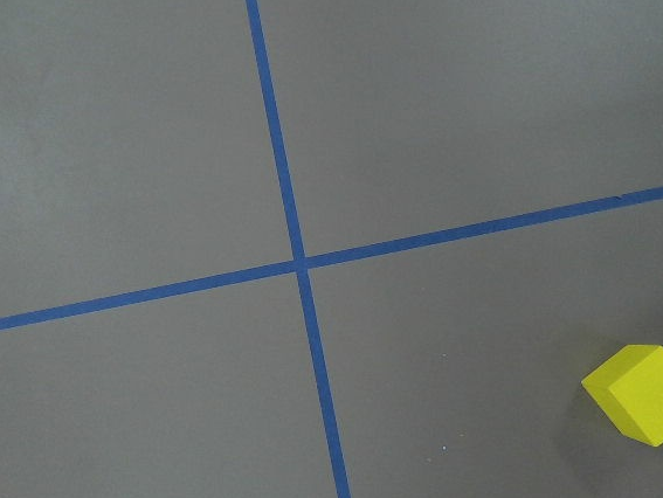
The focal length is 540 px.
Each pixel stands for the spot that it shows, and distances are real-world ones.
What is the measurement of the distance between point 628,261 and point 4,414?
52.9 cm

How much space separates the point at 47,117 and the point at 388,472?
42.1 centimetres

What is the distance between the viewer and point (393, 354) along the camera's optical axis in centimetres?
44.1

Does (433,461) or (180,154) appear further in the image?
(180,154)

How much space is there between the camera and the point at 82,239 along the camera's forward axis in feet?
1.51

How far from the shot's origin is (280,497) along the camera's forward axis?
0.43m

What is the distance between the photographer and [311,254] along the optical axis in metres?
0.45

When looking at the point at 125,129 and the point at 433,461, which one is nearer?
the point at 433,461

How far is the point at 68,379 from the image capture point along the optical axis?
1.461 feet

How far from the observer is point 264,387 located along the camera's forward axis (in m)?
0.44

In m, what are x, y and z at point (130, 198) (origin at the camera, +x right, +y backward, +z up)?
(-0.174, -0.464, 0.044)

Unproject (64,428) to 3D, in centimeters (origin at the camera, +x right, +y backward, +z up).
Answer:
(-22.0, -44.0, -14.8)

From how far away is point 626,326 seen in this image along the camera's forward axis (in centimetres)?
43.9

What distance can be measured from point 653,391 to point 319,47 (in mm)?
373

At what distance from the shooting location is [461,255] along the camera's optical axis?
0.45m

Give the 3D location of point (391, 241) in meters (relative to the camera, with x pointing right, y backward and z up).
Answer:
(0.050, -0.453, 0.006)

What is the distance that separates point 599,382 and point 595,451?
0.06 m

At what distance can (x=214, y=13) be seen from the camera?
484 millimetres

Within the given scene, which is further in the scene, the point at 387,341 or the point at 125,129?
the point at 125,129

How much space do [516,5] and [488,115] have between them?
102 mm

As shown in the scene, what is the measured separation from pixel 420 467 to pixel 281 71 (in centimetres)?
34.9
